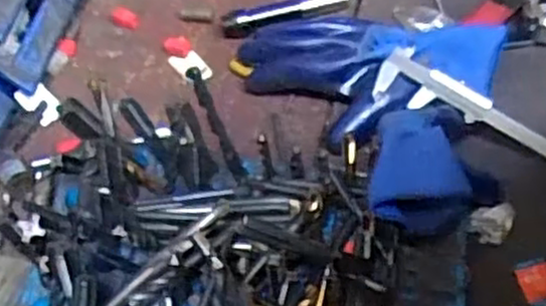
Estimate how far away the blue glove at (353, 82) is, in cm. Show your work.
Endpoints: (237, 63), (494, 77)
True size ≈ 21.6 cm
Size in the image = sqrt((494 - 237)^2 + (77 - 63)^2) = 257 px
Focal length ≈ 750 px
Distance = focal length * true size / size in the image = 750 * 21.6 / 257 = 63.0 cm
